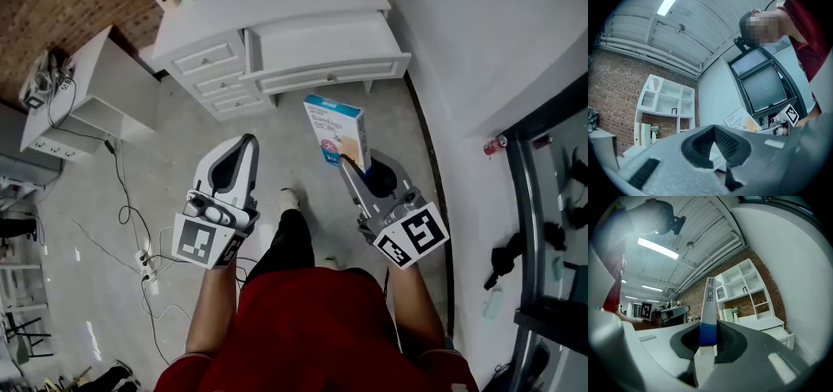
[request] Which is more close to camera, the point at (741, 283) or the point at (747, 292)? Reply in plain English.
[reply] The point at (747, 292) is closer to the camera.
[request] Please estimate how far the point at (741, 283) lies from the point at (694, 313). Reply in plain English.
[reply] Approximately 2.12 metres.
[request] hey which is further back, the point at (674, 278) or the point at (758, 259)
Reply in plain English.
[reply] The point at (674, 278).
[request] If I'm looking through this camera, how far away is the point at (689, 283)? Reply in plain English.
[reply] About 2.70 metres.
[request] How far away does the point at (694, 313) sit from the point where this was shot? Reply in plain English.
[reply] Maybe 2.35 metres.
